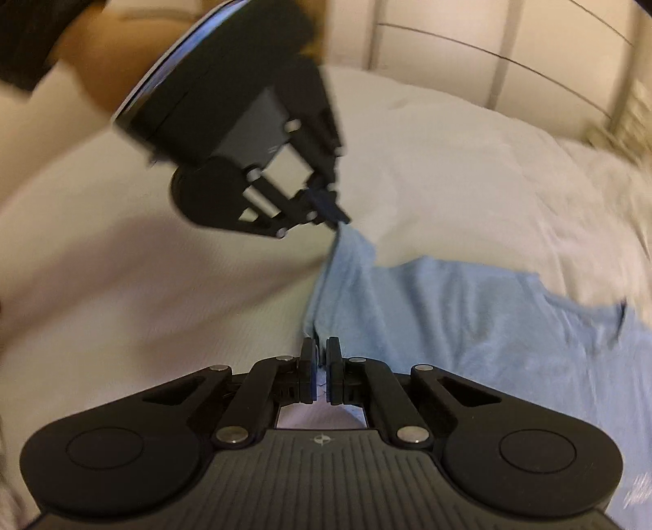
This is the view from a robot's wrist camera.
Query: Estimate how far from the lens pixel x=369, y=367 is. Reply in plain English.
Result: Seen from the camera, pixel x=369, y=367 lies at a depth of 8.7 cm.
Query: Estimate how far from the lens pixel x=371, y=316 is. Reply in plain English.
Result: Seen from the camera, pixel x=371, y=316 lies at a depth of 21.0 cm.
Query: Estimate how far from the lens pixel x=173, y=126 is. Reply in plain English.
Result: Seen from the camera, pixel x=173, y=126 lies at a depth of 7.7 cm.
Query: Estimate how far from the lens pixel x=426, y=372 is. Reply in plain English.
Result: Seen from the camera, pixel x=426, y=372 lies at a depth of 8.0 cm.
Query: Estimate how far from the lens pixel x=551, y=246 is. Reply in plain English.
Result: Seen from the camera, pixel x=551, y=246 lies at a depth of 30.5 cm.
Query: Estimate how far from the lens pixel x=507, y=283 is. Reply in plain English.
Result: Seen from the camera, pixel x=507, y=283 lies at a depth of 24.9 cm.
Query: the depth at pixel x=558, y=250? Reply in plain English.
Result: The depth of pixel x=558, y=250 is 30.2 cm.
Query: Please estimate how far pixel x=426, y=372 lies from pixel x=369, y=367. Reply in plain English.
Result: Pixel x=426, y=372 and pixel x=369, y=367 are 1.7 cm apart.
